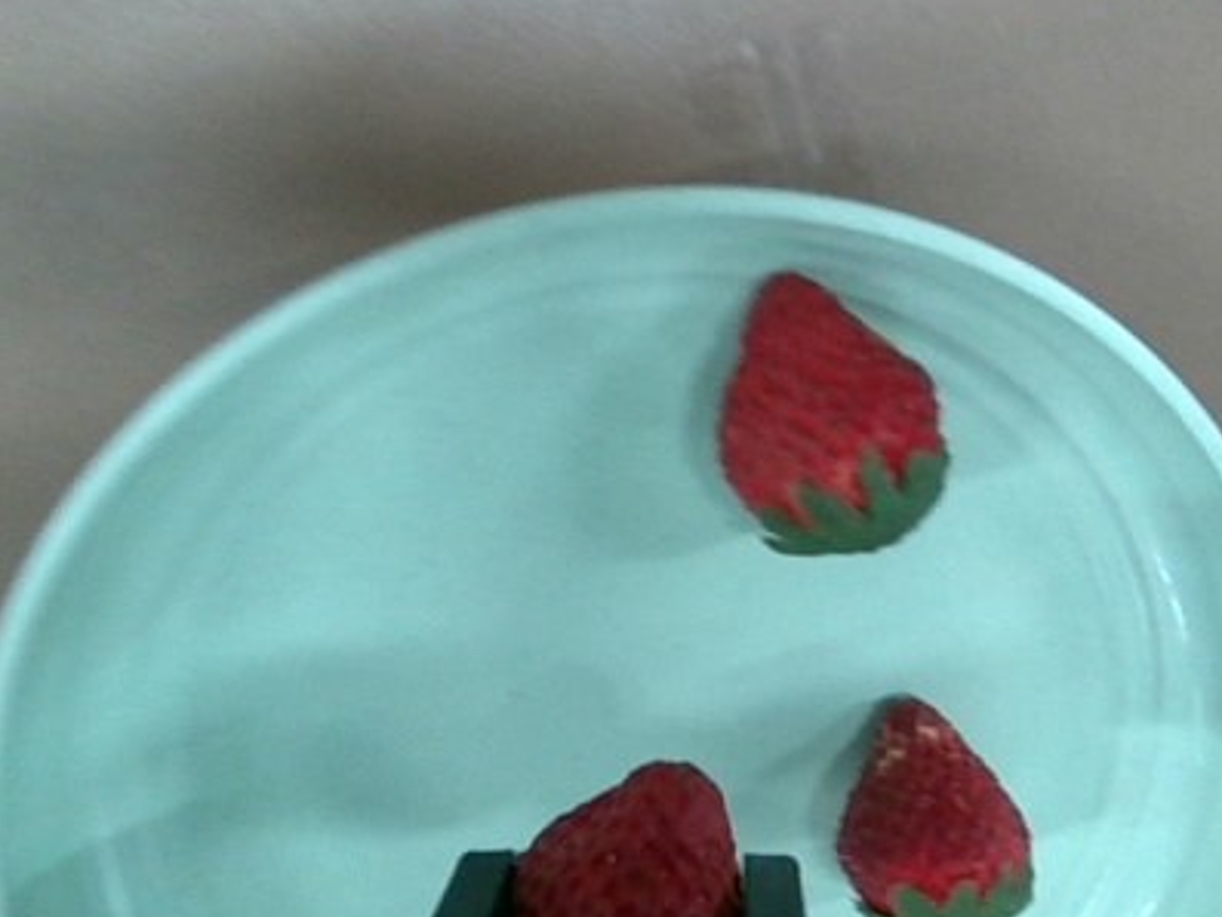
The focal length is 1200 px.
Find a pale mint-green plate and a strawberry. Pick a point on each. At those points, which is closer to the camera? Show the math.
Pale mint-green plate: at (420, 567), depth ≈ 18.1 cm
Strawberry: at (829, 441), depth ≈ 15.8 cm
Depths: 15.8 < 18.1
Closer to the camera: strawberry
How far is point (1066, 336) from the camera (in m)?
0.166
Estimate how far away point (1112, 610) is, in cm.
19.5
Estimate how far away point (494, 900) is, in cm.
14.6
